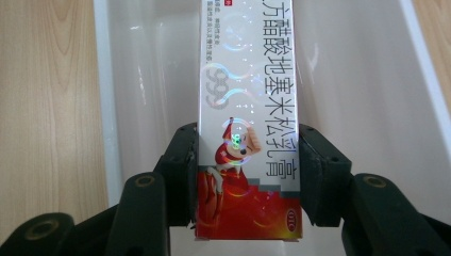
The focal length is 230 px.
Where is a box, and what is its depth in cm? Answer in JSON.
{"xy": [248, 174], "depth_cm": 8.9}
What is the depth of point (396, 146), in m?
0.26
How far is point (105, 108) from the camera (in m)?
0.24
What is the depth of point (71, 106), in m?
0.23
